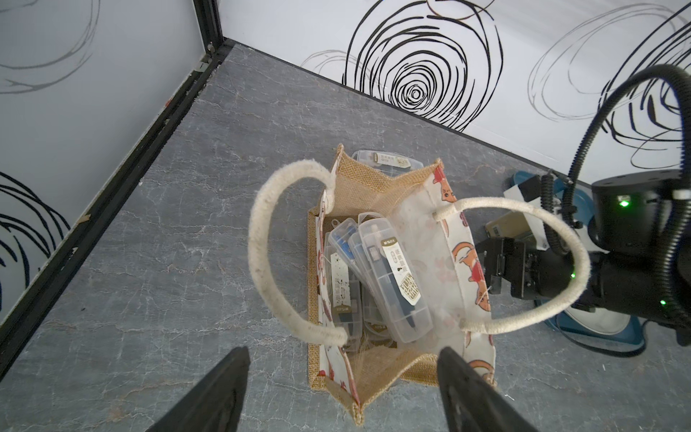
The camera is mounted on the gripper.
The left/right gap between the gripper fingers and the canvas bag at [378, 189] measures 39 mm right.
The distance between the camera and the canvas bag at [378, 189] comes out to 271 mm.
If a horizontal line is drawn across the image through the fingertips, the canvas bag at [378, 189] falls above it.
